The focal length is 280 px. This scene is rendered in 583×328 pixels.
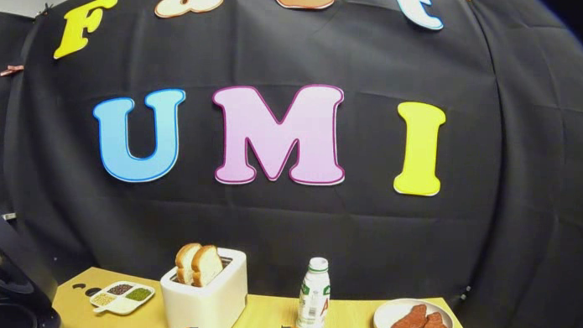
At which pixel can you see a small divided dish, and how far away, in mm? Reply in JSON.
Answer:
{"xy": [122, 295], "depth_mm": 520}

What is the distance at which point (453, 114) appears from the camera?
0.77 metres

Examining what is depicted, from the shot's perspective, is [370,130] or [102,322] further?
[370,130]

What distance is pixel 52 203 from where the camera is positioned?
0.71 meters

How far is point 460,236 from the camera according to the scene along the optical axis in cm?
75.6

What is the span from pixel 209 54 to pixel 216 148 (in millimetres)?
352

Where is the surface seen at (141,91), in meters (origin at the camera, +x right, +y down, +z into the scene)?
(-0.459, -0.285, 0.743)

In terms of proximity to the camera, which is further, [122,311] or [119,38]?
[119,38]

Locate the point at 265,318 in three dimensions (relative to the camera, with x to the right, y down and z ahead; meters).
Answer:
(-0.049, 0.417, 0.548)

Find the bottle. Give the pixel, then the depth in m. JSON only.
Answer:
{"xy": [314, 295], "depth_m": 0.482}

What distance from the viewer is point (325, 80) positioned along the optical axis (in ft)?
2.53

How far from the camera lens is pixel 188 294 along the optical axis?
0.41 meters

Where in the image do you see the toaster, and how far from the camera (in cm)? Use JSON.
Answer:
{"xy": [205, 297], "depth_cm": 40.8}

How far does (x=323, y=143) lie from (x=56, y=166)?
942mm

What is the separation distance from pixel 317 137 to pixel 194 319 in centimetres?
60.5

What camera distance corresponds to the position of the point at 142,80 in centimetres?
74.6

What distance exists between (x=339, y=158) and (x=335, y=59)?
13.70 inches

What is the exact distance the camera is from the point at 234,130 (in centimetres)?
76.3

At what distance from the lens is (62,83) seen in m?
0.72

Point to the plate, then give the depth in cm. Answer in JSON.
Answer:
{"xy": [413, 322], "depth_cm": 47.8}
